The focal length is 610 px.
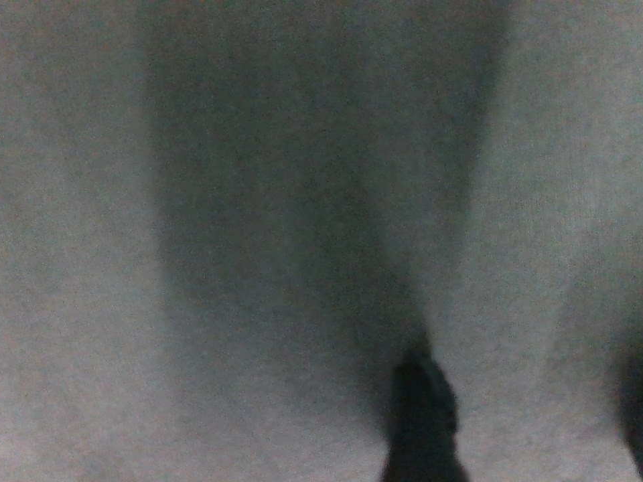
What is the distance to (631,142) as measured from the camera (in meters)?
0.120

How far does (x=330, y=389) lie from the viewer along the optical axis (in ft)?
0.398

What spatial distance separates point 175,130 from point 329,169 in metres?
0.029

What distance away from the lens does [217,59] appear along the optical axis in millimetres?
110

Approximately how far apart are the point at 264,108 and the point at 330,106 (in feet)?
0.040

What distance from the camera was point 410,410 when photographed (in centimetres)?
9.4

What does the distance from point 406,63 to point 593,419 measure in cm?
8.3

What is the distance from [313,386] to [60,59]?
0.252 feet

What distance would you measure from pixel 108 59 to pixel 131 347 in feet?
0.175

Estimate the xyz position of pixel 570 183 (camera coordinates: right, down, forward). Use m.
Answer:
(0.049, -0.011, 0.120)

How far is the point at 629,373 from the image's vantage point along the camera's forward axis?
127 mm

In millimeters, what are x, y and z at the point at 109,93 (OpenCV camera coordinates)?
(-38, -26, 109)

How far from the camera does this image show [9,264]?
112mm

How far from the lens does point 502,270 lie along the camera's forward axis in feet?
0.400

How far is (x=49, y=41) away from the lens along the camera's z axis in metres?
0.107

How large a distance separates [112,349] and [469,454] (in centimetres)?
7.6

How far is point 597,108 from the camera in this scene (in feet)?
0.389

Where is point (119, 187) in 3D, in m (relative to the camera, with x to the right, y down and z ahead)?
(-0.037, -0.010, 0.112)
